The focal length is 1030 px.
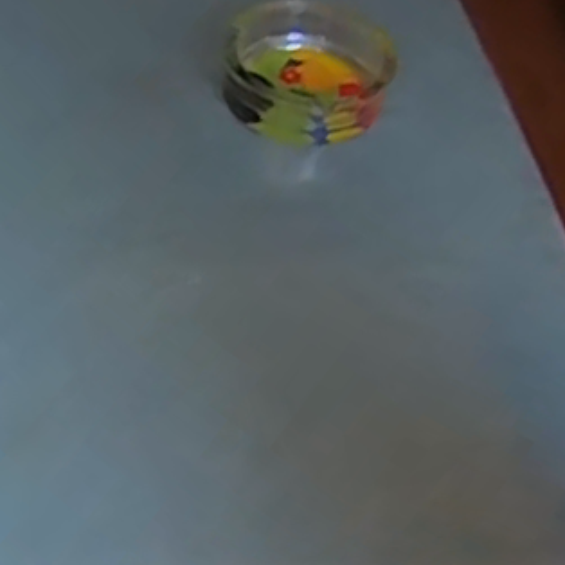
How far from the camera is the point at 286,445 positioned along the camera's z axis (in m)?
0.750

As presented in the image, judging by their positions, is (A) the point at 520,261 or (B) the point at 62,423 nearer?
(B) the point at 62,423

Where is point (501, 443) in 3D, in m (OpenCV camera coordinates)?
(0.164, 0.123, 0.809)

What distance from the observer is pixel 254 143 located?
96.0cm

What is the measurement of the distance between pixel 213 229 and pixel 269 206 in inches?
2.54

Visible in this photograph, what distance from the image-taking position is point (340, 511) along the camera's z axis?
0.750 m

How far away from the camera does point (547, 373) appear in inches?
33.70

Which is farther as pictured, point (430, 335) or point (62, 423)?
point (430, 335)

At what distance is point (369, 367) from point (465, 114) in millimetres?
315

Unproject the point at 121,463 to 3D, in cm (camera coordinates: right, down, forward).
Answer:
(-12.0, 13.5, 75.5)

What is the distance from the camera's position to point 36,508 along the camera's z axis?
2.515 ft

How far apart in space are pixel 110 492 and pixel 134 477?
0.074 feet

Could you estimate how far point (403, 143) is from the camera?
990 millimetres

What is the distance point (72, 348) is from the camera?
772 mm

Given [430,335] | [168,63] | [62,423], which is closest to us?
[62,423]

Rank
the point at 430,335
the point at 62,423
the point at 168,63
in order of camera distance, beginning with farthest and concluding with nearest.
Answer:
the point at 168,63 → the point at 430,335 → the point at 62,423

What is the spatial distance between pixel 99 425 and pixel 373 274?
10.98 inches

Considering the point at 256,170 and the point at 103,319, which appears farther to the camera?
the point at 256,170

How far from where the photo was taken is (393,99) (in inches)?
39.95

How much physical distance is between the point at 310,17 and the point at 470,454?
48.3 centimetres

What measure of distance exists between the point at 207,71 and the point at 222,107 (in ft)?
0.119

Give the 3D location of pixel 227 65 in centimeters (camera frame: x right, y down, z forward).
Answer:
(-5.2, -20.0, 95.8)

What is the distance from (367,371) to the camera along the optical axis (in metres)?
0.819
